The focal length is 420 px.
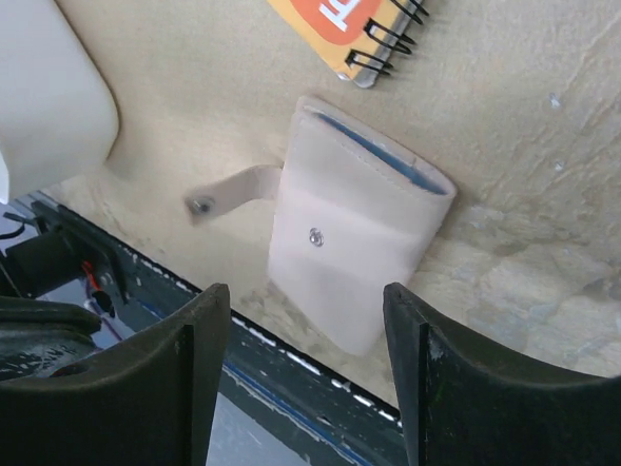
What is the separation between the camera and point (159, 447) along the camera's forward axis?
77 mm

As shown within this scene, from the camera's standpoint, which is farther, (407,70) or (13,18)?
(13,18)

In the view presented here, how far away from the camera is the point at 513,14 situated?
0.12 m

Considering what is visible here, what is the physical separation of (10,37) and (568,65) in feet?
0.96

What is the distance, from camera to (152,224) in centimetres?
34.0

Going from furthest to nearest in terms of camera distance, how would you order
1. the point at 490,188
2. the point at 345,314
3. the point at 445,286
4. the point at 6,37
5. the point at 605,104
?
the point at 6,37 → the point at 345,314 → the point at 445,286 → the point at 490,188 → the point at 605,104

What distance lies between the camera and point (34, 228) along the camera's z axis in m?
0.56

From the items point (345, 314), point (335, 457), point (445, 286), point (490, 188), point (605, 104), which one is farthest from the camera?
point (335, 457)

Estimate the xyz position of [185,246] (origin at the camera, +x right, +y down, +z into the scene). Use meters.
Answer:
(-0.097, 0.010, 0.320)

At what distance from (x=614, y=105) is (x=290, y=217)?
0.13m

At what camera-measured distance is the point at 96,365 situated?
2.91 inches

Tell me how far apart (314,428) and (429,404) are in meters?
0.23

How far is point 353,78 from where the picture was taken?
0.15 meters

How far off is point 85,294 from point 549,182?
55.8 centimetres

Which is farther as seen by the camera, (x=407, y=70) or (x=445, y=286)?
(x=445, y=286)

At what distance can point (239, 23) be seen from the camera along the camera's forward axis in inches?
7.41

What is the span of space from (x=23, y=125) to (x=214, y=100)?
122mm

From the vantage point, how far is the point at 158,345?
0.09 m

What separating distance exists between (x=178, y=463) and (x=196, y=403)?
1.5 centimetres

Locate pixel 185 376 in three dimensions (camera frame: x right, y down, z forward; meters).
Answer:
(-0.028, 0.033, 0.092)

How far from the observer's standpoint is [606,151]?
11.9 cm

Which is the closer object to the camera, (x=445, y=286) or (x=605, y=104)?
(x=605, y=104)

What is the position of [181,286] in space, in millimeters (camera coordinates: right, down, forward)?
(-109, 45, 349)
